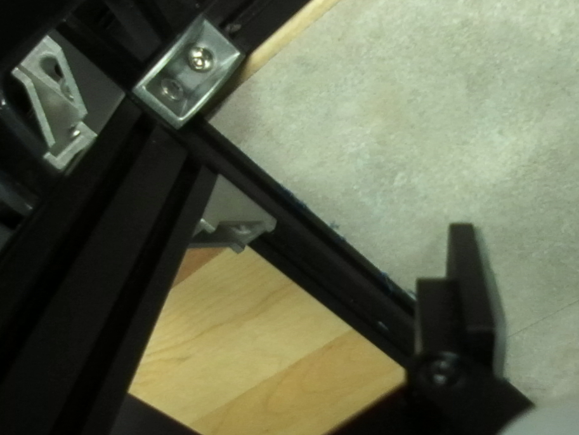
**Question:** Is it the spot at (472, 176) or the spot at (493, 432) that's closer to the camera?
A: the spot at (472, 176)
B: the spot at (493, 432)
**Answer:** B

**Question:** 20 inches: is the spot at (162, 242) farther than that from the camera?
A: No
B: Yes
**Answer:** A

**Question:** The spot at (45, 73) — depth?
A: 14.3 inches
B: 8.9 inches
C: 5.5 inches
**Answer:** B

